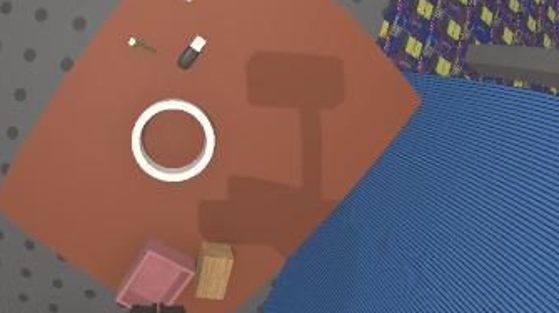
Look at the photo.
Estimate depth: the block seen at column 212, row 270. Approximately 418 mm
Is the tray seen at column 156, row 277 farther from the camera than the bolt seen at column 142, row 45, or is it the other way around? The tray
depth of the plug seen at column 191, row 54 Approximately 375 mm
Less than 690 mm from the camera: is that where the point at column 212, row 24 is? Answer yes or no. Yes
